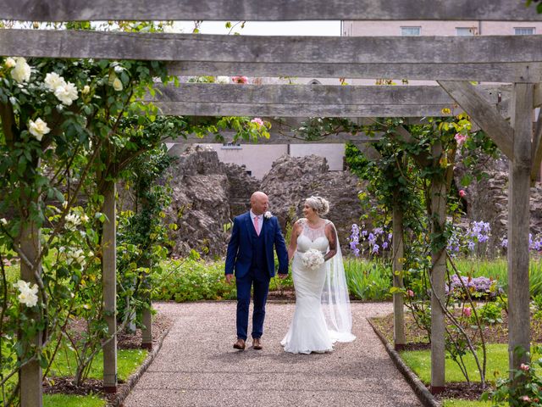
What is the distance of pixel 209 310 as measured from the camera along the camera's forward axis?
12492 millimetres

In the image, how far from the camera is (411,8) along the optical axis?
371 cm

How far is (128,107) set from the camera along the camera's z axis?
5.45 m

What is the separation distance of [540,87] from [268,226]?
192 inches

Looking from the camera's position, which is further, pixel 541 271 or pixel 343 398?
pixel 541 271

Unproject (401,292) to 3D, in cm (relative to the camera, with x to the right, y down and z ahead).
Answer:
(138, 94, 859)

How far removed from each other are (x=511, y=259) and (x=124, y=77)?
252cm

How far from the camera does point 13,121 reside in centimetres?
452

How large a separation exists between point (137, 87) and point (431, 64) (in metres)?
1.78

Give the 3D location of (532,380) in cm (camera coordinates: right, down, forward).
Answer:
(151, 102, 469)

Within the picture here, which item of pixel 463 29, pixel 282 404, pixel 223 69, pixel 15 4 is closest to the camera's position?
pixel 15 4

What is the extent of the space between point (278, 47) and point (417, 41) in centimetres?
77

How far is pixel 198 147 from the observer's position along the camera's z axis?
65.7 ft

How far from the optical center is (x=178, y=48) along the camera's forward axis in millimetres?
4520

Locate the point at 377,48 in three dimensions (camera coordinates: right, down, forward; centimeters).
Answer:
(59, -85, 447)

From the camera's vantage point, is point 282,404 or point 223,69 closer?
point 223,69

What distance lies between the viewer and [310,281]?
9.52 metres

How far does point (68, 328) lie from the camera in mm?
7762

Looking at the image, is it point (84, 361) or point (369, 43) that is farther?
point (84, 361)

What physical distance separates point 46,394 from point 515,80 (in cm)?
444

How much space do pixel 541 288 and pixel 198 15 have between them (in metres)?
10.1

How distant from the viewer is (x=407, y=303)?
9625 millimetres

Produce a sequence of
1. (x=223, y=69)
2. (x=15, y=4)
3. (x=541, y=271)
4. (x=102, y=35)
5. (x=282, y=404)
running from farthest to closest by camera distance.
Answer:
(x=541, y=271) → (x=282, y=404) → (x=223, y=69) → (x=102, y=35) → (x=15, y=4)
